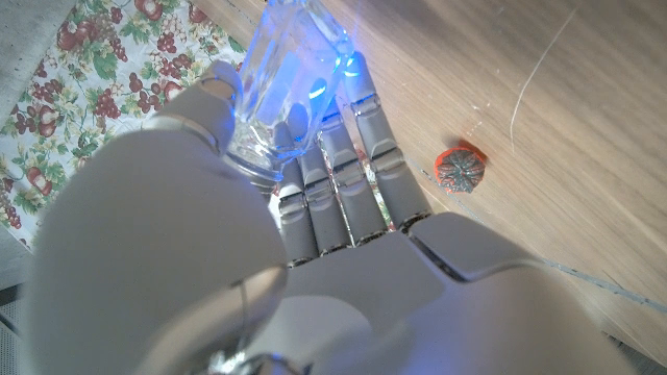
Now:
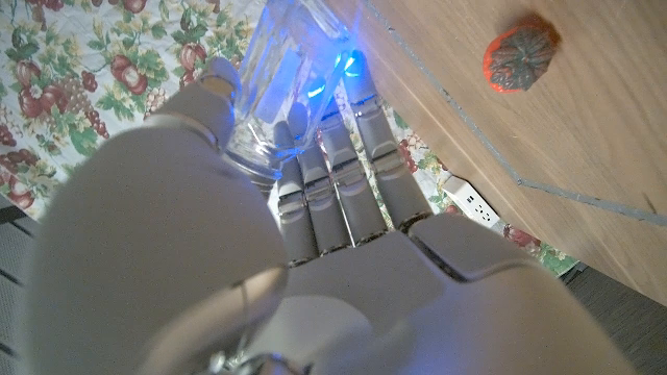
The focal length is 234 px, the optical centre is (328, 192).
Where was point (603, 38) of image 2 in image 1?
[512, 162]
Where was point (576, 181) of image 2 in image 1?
[551, 253]
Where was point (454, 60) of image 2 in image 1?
[424, 154]
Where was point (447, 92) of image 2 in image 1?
[426, 173]
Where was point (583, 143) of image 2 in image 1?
[538, 225]
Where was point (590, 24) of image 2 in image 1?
[500, 152]
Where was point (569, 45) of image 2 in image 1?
[494, 161]
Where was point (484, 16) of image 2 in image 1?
[432, 134]
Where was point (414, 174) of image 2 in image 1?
hidden
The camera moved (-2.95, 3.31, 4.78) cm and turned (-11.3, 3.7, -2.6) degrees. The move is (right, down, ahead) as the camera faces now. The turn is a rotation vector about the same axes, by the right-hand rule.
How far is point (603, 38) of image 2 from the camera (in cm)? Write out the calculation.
Match in image 1: (512, 162)
Lens distortion: small, but non-square pixels can throw off triangulation
Estimated depth ≈ 14.4 cm
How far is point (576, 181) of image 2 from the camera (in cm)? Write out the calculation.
Match in image 1: (551, 253)
Lens distortion: small
Corrected for the turn = (551, 253) rotated by (11.3, -3.7, 2.6) degrees = (515, 212)
Shift in x = 515 - 576 = -61 px
Pixels from centre = 515 - 328 = 187 px
Depth = (focal length × move right - pixels from centre × move ahead) / shift = (234 × (-2.95) - 187 × 4.78) / (-61) = (-690.3 - 893.86) / (-61) = -1584.16 / (-61) = 26.0 cm
